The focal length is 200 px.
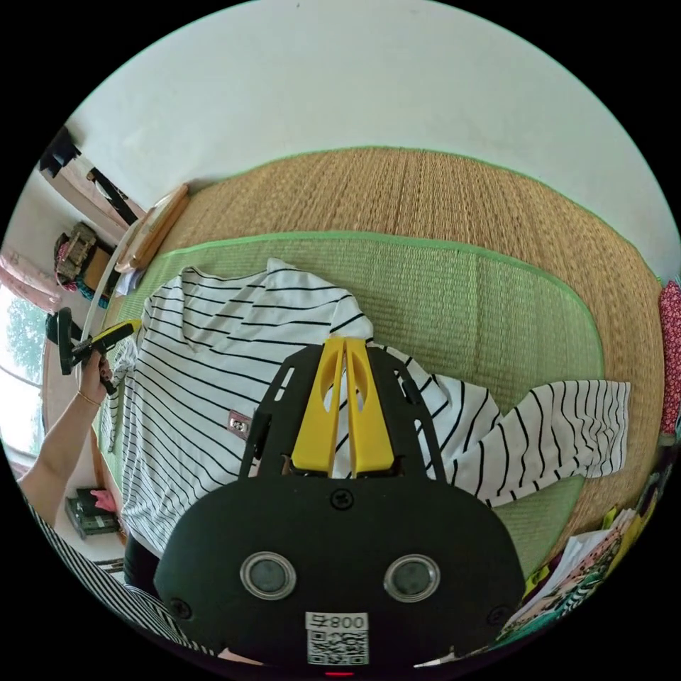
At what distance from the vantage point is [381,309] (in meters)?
0.230

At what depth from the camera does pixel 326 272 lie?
261 millimetres

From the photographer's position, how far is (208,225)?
40.2 centimetres

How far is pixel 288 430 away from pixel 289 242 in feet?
1.028

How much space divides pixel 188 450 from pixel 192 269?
36.1 centimetres

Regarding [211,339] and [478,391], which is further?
[211,339]

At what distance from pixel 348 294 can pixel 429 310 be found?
0.098 m

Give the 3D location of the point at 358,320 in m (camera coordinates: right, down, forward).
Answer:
(0.016, -0.029, 0.217)

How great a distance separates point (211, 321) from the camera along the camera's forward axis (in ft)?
0.951

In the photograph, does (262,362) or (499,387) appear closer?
(499,387)

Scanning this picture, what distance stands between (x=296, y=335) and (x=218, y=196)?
2.005 feet

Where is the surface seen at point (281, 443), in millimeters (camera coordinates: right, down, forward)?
(-22, 34, 63)

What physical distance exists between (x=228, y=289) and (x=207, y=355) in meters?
0.118

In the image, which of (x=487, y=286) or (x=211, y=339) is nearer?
(x=487, y=286)

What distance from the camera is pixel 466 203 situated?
9.54 inches

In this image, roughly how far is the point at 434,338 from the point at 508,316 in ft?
0.344

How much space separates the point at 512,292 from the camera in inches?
7.64

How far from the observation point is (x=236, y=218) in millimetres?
367

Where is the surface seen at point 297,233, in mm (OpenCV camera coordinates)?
(-78, -190, 297)

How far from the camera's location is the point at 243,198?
38.8 cm

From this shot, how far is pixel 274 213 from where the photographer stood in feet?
1.087
